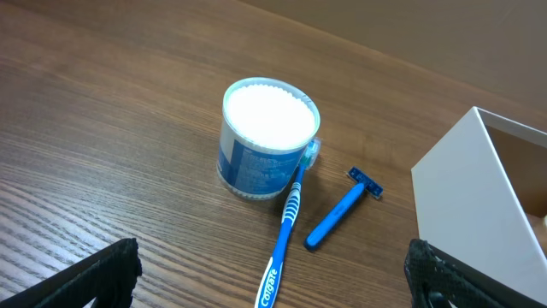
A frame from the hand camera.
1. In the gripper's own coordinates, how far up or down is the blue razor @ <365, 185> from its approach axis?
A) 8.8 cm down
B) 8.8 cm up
A) 8.8 cm down
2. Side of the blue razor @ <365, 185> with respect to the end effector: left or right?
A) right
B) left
A) right
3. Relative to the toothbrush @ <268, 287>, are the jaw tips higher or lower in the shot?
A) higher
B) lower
A) higher
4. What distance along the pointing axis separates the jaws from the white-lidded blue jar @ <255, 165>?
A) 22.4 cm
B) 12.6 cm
B) 12.6 cm
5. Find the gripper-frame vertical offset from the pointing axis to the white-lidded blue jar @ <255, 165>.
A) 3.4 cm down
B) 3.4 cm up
A) 3.4 cm down
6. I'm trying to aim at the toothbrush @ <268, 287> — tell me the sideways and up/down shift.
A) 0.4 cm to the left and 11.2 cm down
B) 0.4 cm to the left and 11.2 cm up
A) 0.4 cm to the left and 11.2 cm down
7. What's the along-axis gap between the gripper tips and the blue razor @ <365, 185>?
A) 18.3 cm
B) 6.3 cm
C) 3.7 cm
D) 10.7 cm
A) 18.3 cm
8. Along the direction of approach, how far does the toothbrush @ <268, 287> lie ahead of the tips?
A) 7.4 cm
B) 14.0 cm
A) 7.4 cm
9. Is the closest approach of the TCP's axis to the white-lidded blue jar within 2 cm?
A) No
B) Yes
A) No
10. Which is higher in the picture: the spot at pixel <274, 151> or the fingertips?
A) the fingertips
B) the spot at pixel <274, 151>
B) the spot at pixel <274, 151>
